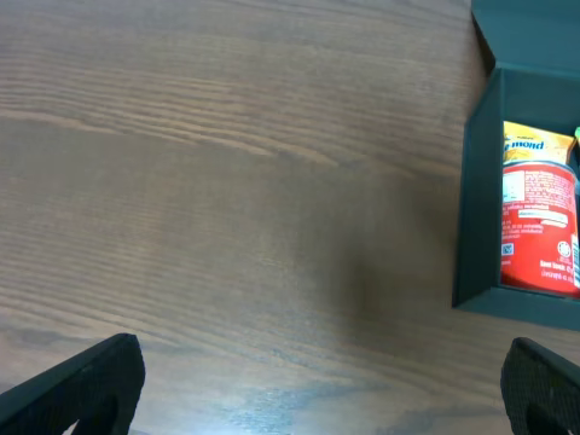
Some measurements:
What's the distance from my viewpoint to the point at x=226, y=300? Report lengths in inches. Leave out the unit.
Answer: 12.8
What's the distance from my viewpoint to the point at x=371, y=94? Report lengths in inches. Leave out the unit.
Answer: 15.5
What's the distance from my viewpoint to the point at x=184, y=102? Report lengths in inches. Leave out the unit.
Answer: 16.1
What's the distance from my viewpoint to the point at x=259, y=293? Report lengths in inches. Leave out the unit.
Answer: 12.8
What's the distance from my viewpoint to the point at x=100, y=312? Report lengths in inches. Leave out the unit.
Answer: 13.0
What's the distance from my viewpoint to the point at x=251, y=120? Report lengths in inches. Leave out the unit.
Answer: 15.4
